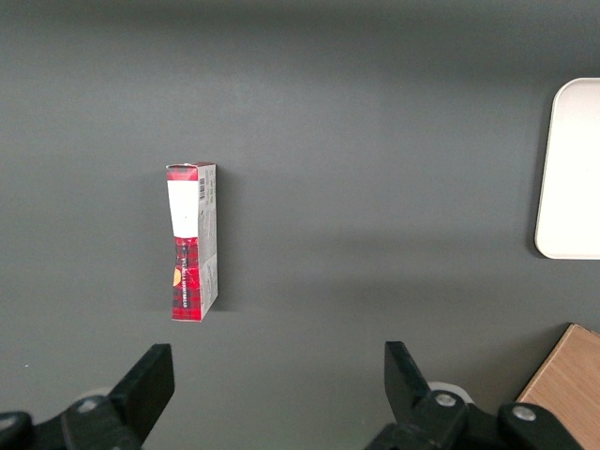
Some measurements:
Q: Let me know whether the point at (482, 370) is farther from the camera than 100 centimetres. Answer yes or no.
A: No
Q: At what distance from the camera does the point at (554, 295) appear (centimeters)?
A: ~57 centimetres
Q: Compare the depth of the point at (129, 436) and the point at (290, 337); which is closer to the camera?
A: The point at (129, 436)
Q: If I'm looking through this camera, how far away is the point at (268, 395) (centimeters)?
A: ~60 centimetres
